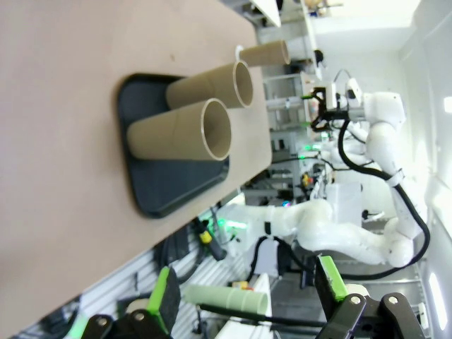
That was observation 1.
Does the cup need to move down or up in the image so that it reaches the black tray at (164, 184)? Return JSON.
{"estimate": "down"}
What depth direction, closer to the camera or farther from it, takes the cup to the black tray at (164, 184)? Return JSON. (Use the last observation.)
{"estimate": "farther"}
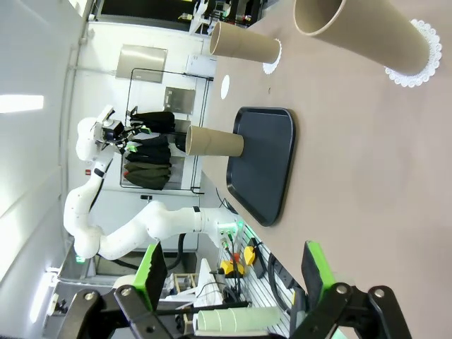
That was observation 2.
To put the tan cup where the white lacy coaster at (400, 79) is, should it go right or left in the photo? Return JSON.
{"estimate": "right"}
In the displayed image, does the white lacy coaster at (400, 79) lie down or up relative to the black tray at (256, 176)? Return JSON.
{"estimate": "up"}
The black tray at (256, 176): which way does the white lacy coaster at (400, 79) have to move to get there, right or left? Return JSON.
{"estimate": "left"}
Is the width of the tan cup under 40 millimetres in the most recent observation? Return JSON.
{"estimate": false}
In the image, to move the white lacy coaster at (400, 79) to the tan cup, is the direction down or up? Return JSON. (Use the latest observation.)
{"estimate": "down"}
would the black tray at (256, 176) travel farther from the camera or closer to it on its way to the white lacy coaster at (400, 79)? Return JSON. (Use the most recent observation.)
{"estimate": "closer"}
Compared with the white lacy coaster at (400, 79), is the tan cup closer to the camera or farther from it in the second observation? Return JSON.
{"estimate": "farther"}
